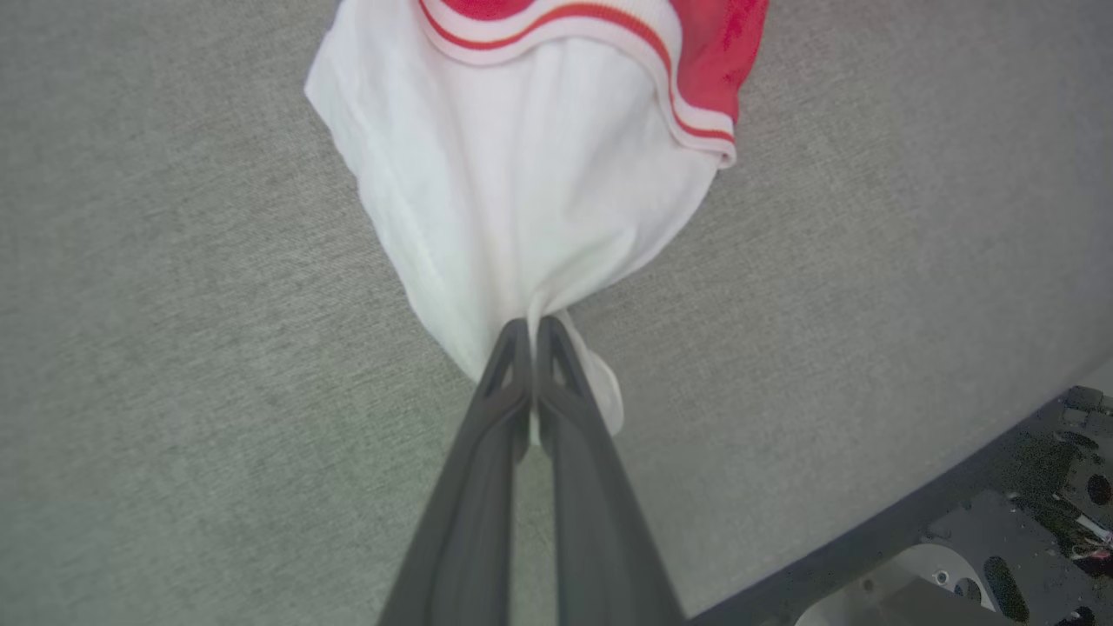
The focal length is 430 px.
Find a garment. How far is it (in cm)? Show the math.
Location: (531, 118)
Endpoints: (310, 70), (689, 217)
Span in the image = sqrt((689 - 310)**2 + (217 - 70)**2) = 407 px
Actual span ~ 12.4 cm
Depth = focal length * actual span / span in the image = 430 * 12.4 / 407 = 13.1 cm
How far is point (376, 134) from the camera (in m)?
0.119
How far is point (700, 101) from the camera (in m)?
0.133
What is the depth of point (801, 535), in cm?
13.3
